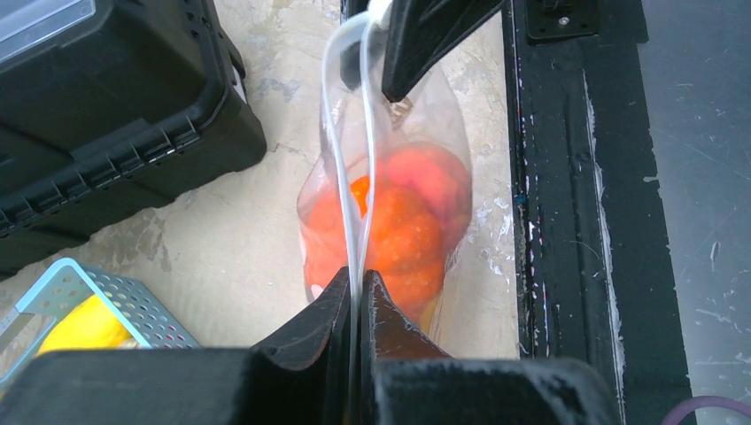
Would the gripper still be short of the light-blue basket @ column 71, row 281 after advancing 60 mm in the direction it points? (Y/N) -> Y
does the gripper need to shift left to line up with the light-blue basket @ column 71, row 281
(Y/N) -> Y
